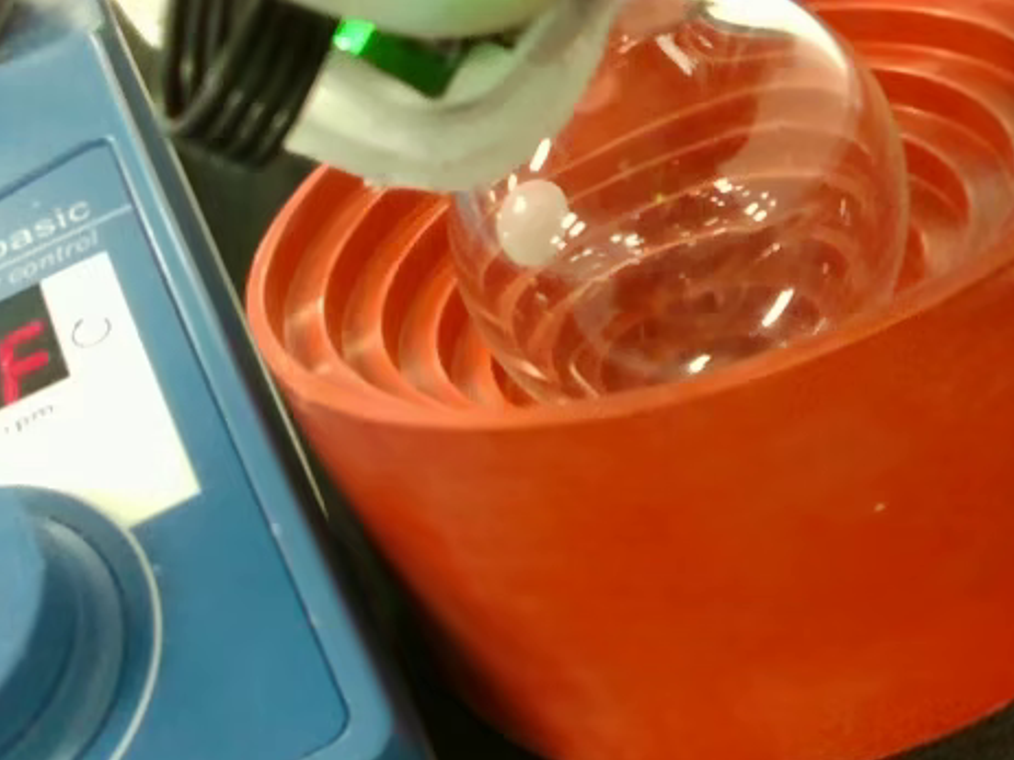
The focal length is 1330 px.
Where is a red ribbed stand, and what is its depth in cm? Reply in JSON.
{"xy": [789, 524], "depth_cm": 11.4}
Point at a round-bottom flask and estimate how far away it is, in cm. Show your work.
Pixel: (680, 220)
Edge pixels: (456, 262), (887, 109)
Apparent size = √((887 − 456)² + (262 − 109)²) = 457 px
Physical size ≈ 4.7 cm
Depth = focal length × physical size / apparent size = 1330 × 4.7 / 457 = 13.7 cm
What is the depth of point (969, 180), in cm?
14.2
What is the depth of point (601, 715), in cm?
13.4
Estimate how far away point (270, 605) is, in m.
0.128
